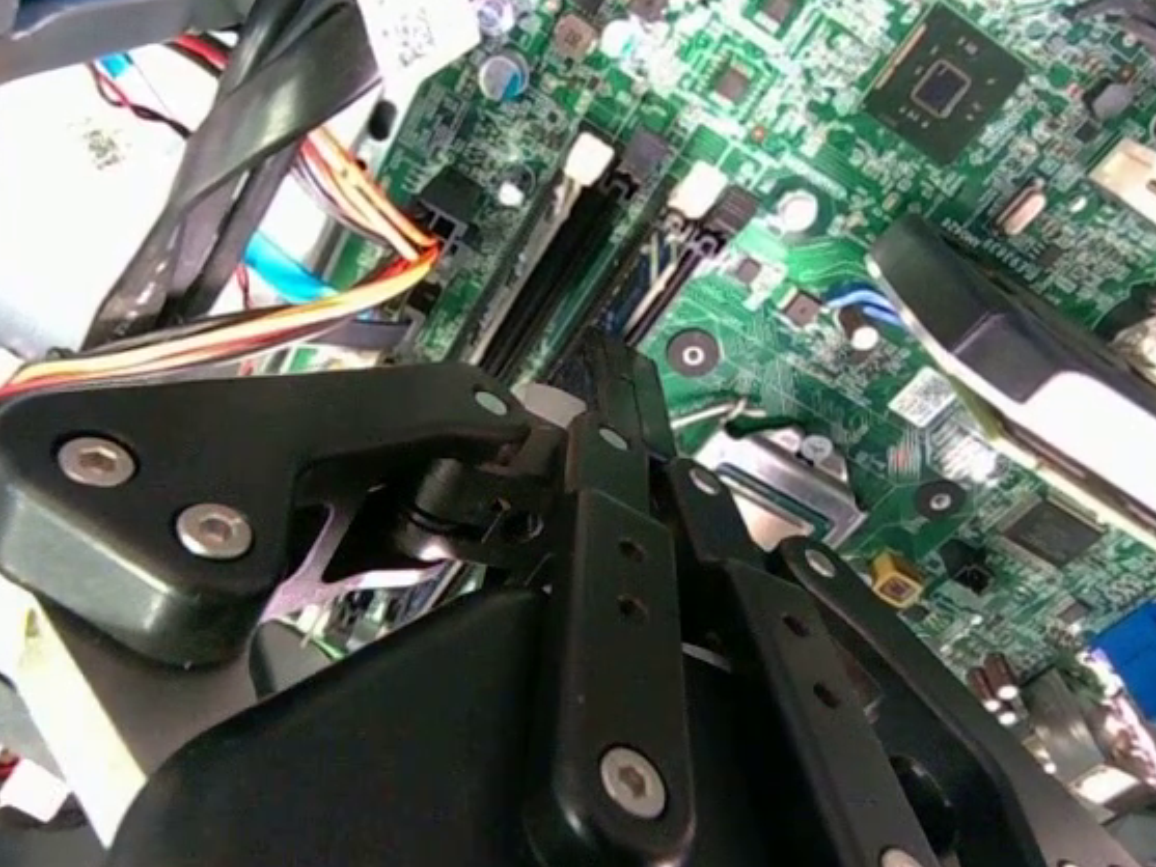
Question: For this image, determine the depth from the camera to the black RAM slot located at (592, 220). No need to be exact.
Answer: 17 cm

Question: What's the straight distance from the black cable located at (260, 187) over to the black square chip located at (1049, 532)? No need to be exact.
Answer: 20 cm

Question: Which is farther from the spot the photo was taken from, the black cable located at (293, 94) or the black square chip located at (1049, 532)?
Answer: the black square chip

